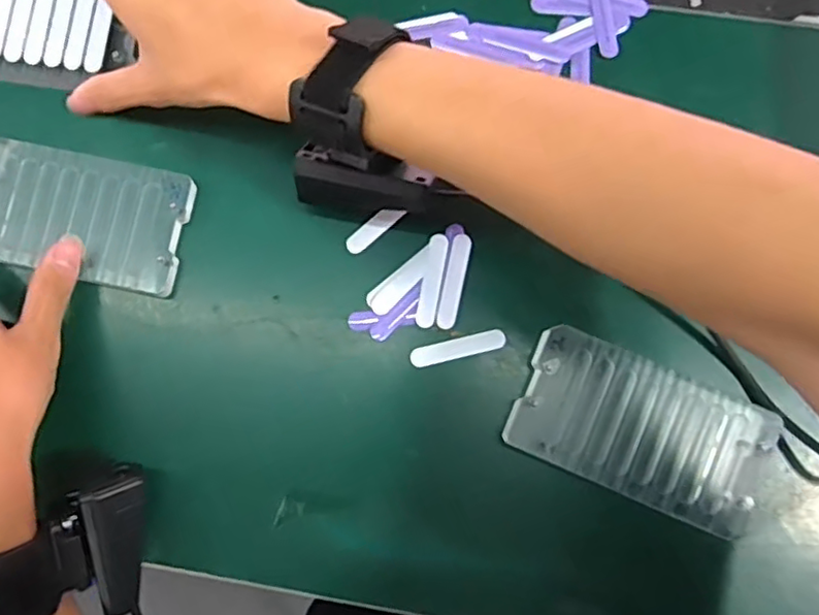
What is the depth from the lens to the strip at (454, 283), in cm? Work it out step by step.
Edges: (460, 225), (447, 330)
Real size across the line of sight ≈ 5.7 cm
Size in pixels = √((460 − 447)² + (330 − 225)²) = 106 px
Focal length ≈ 640 px
Distance = focal length × real size / size in pixels = 640 × 5.7 / 106 = 34.4 cm
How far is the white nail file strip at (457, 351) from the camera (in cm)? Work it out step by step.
Edges: (410, 360), (505, 336)
Real size across the line of sight ≈ 5.3 cm
Size in pixels = √((505 − 410)² + (360 − 336)²) = 98 px
Distance = focal length × real size / size in pixels = 640 × 5.3 / 98 = 34.6 cm
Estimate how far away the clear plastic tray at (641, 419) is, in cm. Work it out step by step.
Edges: (528, 380), (762, 483)
Real size across the line of sight ≈ 13.2 cm
Size in pixels = √((762 − 528)² + (483 − 380)²) = 256 px
Distance = focal length × real size / size in pixels = 640 × 13.2 / 256 = 33.0 cm
